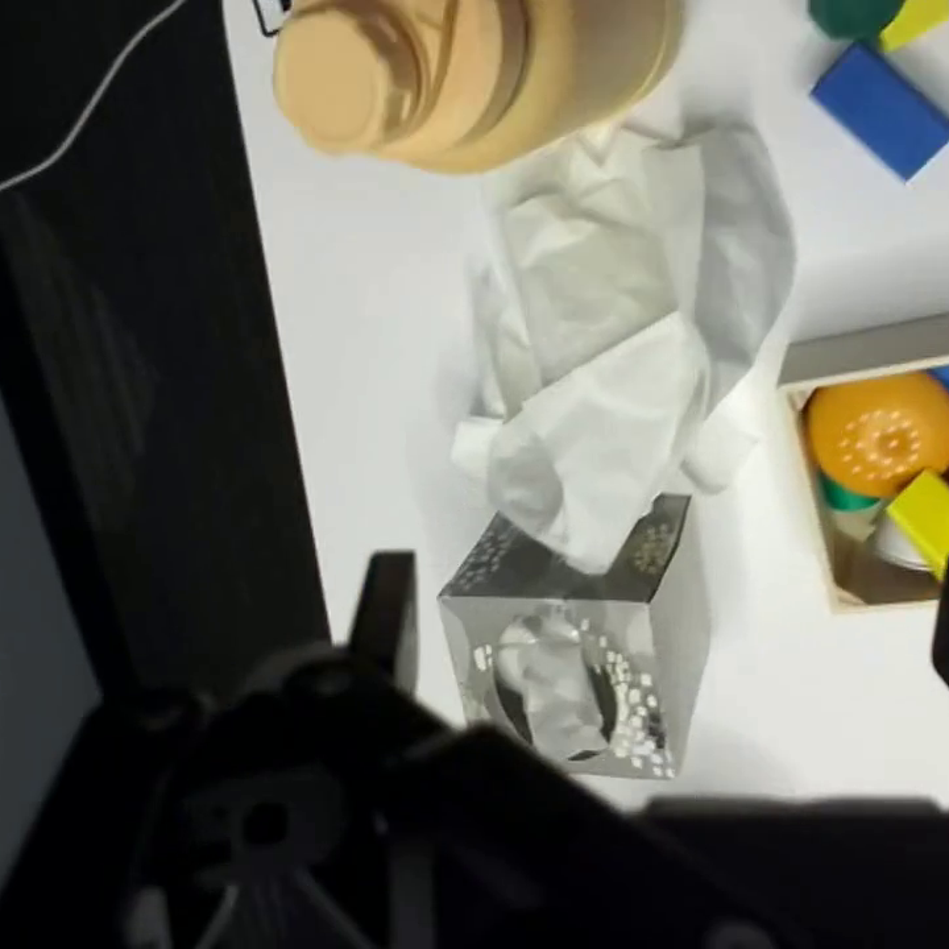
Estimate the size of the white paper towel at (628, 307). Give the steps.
Actual size ≈ 20.8 cm
Opposite edges: (601, 571), (646, 138)
Size in the image = √((646 − 601)² + (571 − 138)²) = 435 px
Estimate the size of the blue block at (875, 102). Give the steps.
Actual size ≈ 6.1 cm
Opposite edges: (833, 64), (932, 155)
Size in the image = √((932 − 833)² + (155 − 64)²) = 134 px
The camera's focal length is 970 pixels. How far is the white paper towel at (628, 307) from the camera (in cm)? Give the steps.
Depth = focal length × actual size ÷ size in the image = 970 × 20.8 ÷ 435 = 46.4 cm
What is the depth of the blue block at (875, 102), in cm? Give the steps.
Depth = focal length × actual size ÷ size in the image = 970 × 6.1 ÷ 134 = 44.2 cm
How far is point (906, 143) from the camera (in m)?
0.439
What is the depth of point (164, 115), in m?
1.420
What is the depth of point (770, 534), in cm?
56.8
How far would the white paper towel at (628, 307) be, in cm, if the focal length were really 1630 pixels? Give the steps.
Depth = focal length × actual size ÷ size in the image = 1630 × 20.8 ÷ 435 = 77.9 cm
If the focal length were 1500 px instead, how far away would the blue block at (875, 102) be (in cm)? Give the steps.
Depth = focal length × actual size ÷ size in the image = 1500 × 6.1 ÷ 134 = 68.3 cm
